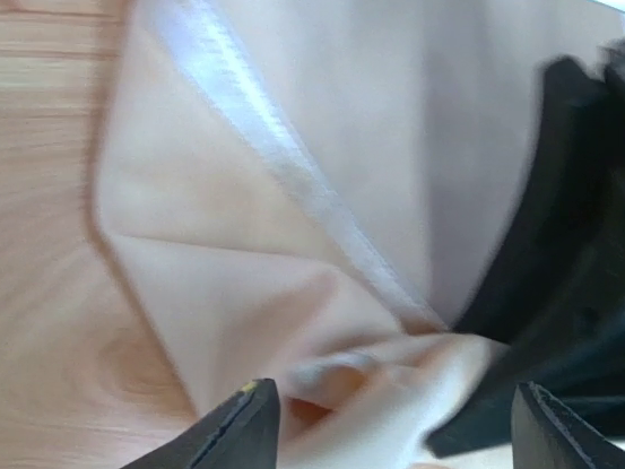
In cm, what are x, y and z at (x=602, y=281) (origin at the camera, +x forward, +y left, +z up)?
(17.4, -7.2, -1.1)

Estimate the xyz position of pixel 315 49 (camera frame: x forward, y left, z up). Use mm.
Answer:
(232, -2, 56)

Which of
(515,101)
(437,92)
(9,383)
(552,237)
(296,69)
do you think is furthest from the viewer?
(515,101)

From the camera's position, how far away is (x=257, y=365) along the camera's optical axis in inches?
8.53

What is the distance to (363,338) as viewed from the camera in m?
0.235

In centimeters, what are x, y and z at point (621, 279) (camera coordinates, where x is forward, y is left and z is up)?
(16.6, -7.3, -1.0)

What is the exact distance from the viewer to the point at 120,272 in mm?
200

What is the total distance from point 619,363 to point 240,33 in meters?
0.143

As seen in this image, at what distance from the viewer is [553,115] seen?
19.3cm

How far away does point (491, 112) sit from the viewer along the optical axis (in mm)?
273

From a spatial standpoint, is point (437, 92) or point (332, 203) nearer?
point (332, 203)

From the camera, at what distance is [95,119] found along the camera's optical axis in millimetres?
198

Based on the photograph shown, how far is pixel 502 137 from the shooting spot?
27.6 cm

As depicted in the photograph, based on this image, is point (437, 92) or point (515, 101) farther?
point (515, 101)

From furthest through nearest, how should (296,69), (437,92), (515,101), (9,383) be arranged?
(515,101) > (437,92) > (296,69) > (9,383)

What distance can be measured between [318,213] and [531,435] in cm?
12.4

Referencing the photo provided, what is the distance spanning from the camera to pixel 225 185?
0.216 meters

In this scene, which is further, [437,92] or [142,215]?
[437,92]

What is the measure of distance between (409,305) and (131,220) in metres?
0.098

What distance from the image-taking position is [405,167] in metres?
0.250

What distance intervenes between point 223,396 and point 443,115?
0.123 meters

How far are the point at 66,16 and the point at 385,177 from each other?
0.105 m

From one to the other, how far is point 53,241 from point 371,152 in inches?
4.02
